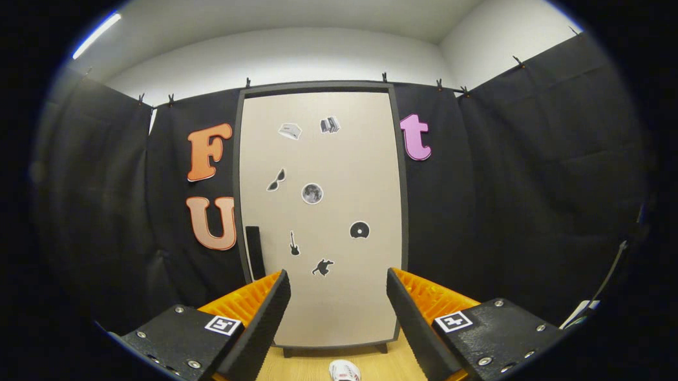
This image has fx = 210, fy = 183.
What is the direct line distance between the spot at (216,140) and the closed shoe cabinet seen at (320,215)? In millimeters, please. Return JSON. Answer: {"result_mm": 752}
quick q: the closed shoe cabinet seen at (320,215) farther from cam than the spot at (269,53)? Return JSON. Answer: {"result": false}
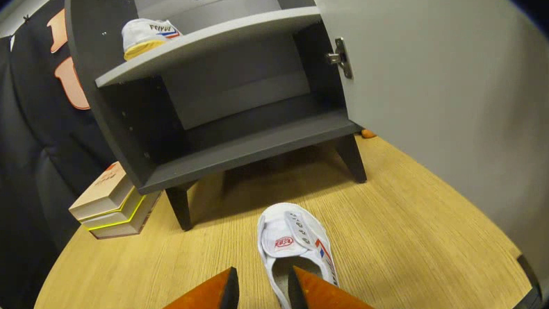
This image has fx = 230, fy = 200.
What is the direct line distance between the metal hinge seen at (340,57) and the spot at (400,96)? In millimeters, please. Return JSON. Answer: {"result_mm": 119}
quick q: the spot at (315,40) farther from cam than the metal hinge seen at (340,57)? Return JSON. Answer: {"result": true}
